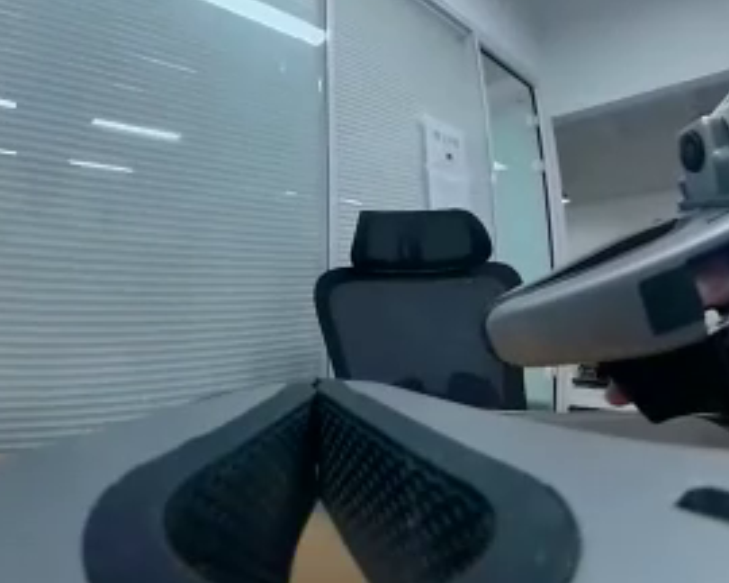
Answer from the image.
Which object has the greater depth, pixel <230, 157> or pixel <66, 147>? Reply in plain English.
Pixel <230, 157> is the more distant one.

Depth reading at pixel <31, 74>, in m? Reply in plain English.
Looks like 0.599m.

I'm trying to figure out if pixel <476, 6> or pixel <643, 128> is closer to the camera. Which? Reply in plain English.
Closer: pixel <476, 6>

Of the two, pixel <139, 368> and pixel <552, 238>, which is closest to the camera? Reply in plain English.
Closer: pixel <139, 368>

